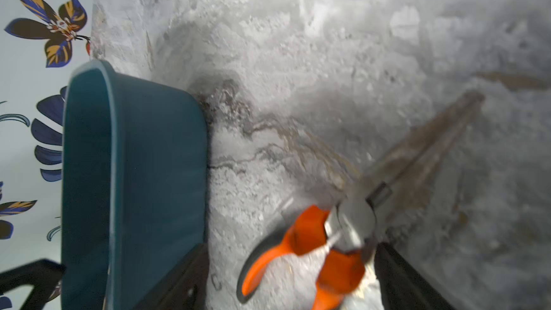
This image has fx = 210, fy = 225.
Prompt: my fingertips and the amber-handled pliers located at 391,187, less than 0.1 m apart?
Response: yes

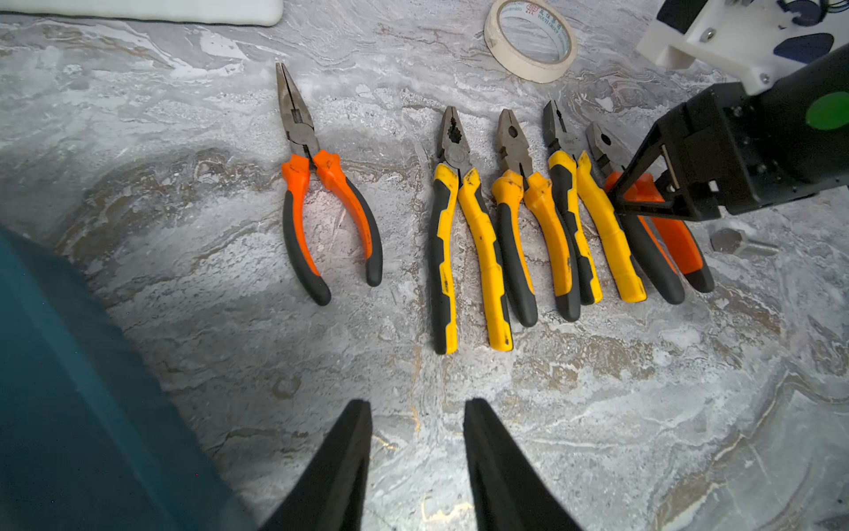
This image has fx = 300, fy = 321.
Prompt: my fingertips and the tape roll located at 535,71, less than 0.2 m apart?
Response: no

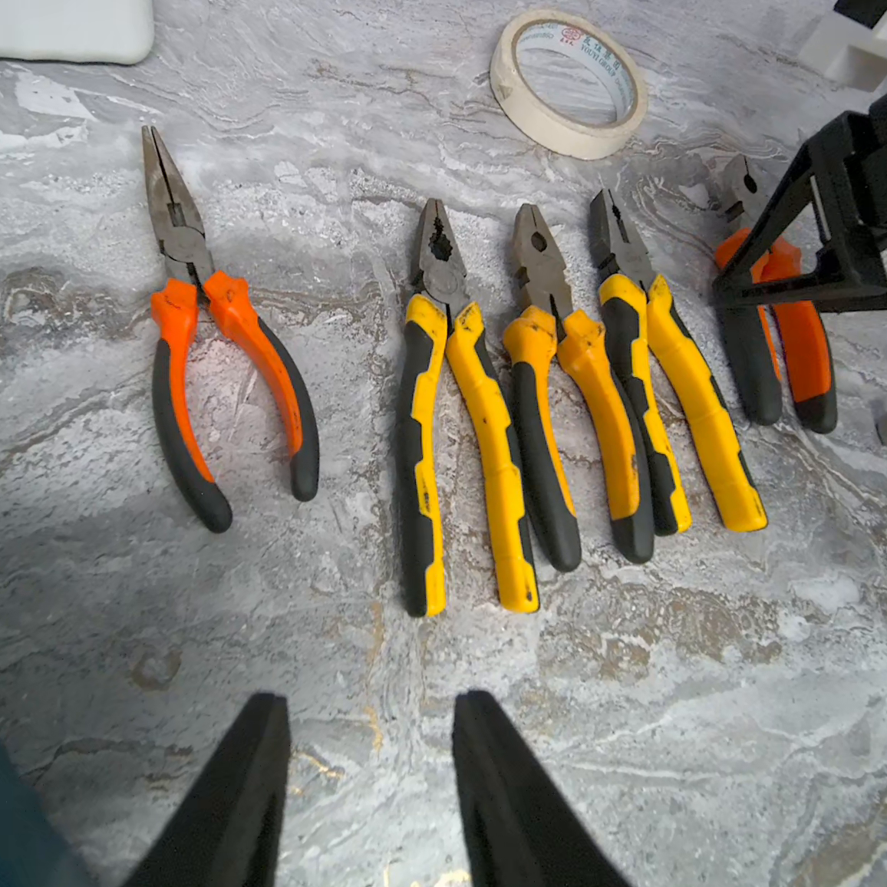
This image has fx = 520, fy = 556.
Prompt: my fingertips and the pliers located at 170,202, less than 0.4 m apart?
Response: yes

